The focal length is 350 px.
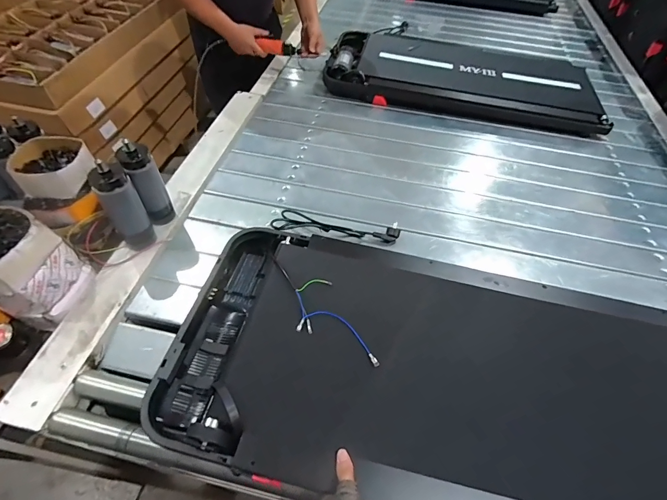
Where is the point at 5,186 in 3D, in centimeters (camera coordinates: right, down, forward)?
(-87.1, -16.8, 92.1)

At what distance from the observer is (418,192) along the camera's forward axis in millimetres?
1069

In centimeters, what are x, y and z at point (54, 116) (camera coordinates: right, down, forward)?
(-105.9, -50.5, 131.5)

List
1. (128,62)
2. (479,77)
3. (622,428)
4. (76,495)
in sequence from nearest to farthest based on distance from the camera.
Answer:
(622,428), (76,495), (479,77), (128,62)

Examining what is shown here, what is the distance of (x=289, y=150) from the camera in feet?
3.64

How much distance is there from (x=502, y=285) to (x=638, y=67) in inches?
61.77

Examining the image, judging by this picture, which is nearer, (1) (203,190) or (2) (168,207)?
(2) (168,207)

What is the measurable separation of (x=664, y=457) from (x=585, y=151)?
994mm

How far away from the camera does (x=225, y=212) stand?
37.75 inches

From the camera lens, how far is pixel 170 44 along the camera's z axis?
1814 millimetres

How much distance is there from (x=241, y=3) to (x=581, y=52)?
1555 millimetres

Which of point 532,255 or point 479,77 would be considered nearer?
point 532,255

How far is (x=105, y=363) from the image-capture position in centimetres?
72.1

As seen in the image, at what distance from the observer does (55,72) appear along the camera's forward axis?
127.2 centimetres

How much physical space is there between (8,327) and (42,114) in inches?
37.67

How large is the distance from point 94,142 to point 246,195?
92.9 centimetres

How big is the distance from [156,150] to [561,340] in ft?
6.28

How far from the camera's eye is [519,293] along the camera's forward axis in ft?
2.55

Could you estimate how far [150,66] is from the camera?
1.71 metres

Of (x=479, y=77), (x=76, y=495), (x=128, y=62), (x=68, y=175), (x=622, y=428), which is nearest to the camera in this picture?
(x=622, y=428)

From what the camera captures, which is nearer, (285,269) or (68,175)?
(285,269)

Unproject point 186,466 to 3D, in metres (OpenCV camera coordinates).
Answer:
(-0.252, 0.371, 0.594)

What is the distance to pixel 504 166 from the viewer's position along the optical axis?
111.2cm
